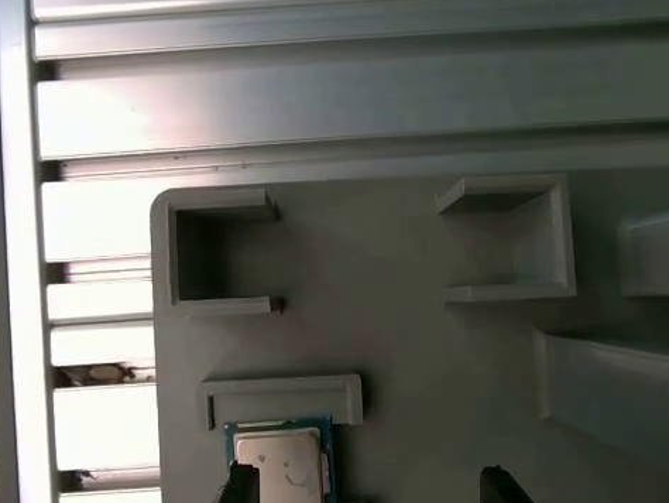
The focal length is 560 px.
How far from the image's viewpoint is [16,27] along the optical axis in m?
0.219

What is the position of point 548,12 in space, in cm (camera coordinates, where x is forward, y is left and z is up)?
(22.4, -8.5, 9.5)

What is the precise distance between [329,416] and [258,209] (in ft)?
0.250

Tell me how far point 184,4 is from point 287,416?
164mm

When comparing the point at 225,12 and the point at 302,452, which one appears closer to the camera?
the point at 302,452

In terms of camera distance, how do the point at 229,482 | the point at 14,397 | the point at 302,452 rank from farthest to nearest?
the point at 14,397 > the point at 302,452 > the point at 229,482

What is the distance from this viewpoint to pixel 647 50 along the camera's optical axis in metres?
0.223

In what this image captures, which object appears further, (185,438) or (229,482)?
(185,438)

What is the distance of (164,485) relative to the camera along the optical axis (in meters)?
0.203

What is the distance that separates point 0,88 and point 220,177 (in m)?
0.094

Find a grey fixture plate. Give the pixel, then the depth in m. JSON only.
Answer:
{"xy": [442, 375], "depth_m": 0.207}

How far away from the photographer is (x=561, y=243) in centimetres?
17.2

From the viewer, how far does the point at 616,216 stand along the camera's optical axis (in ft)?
0.697

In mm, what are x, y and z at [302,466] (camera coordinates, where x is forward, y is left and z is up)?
(190, 11, -75)

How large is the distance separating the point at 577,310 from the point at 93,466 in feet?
0.636

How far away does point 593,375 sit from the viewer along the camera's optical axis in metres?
0.167

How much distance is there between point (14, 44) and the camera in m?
0.219

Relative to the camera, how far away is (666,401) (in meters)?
0.128
